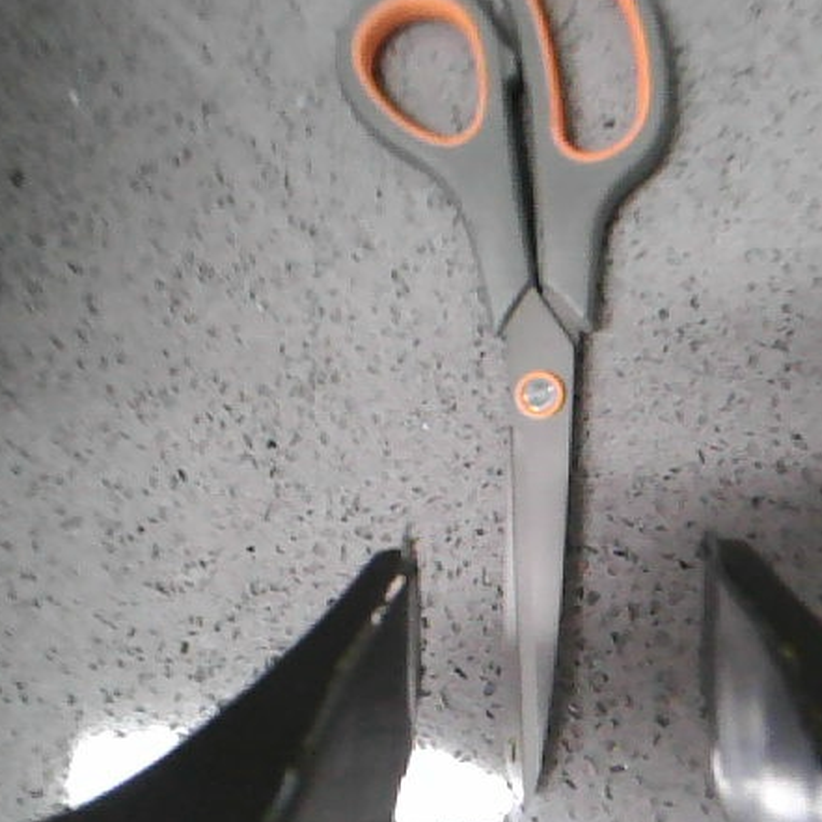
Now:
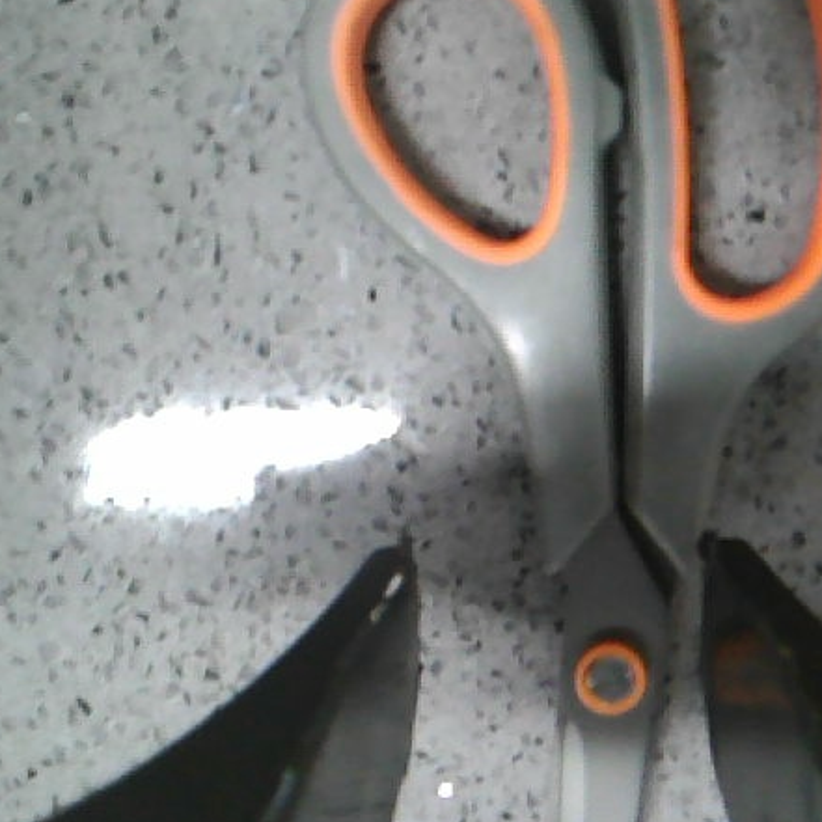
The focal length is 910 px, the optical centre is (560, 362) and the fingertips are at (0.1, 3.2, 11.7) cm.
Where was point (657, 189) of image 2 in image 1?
[540, 98]
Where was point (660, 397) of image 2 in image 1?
[554, 211]
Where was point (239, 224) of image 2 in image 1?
[300, 164]
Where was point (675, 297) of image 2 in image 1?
[556, 151]
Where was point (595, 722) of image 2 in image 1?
[531, 422]
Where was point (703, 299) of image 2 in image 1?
[574, 153]
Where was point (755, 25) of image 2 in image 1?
[594, 27]
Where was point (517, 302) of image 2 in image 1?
[460, 167]
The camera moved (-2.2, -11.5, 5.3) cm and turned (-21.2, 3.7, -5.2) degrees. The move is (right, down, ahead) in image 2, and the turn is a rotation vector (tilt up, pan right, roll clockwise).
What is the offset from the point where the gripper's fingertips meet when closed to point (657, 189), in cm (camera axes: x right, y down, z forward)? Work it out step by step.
In image 1: (540, 98)
Lens distortion: small
Corrected for the turn = (540, 98) rotated by (21.2, -3.7, 5.2) degrees = (517, -338)
Shift in y = -338 - 189 = -527 px
Pixels from centre = -338 - 362 = -700 px
Depth = (focal length × move down - pixels from centre × move ahead) / shift = (910 × (-11.5) - (-700) × 5.3) / (-527) = (-10465 - (-3710)) / (-527) = -6755 / (-527) = 12.8 cm
Right of the camera = (x - centre x) × depth / focal length = (657 - 560) × 12.8 / 910 = 1.4 cm
Down from the camera = (y - centre y) × depth / focal length = (189 - 362) × 12.8 / 910 = -2.4 cm
From the fingertips = (right, down, depth) - fingertips = (1.4, -2.4, 12.8) - (0.1, 3.2, 11.7) = (1.3, -5.6, 1.1) cm
Between the fingers? no
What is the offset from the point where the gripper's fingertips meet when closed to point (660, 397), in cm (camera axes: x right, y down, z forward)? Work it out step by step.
In image 1: (554, 211)
Lens distortion: small
Corrected for the turn = (554, 211) rotated by (21.2, -3.7, 5.2) degrees = (522, -180)
Shift in y = -180 - 397 = -577 px
Pixels from centre = -180 - 362 = -542 px
Depth = (focal length × move down - pixels from centre × move ahead) / shift = (910 × (-11.5) - (-542) × 5.3) / (-577) = (-10465 - (-2872.6)) / (-577) = -7592.4 / (-577) = 13.2 cm
Right of the camera = (x - centre x) × depth / focal length = (660 - 560) × 13.2 / 910 = 1.5 cm
Down from the camera = (y - centre y) × depth / focal length = (397 - 362) × 13.2 / 910 = 0.5 cm
From the fingertips = (right, down, depth) - fingertips = (1.5, 0.5, 13.2) - (0.1, 3.2, 11.7) = (1.4, -2.7, 1.5) cm
Between the fingers? no
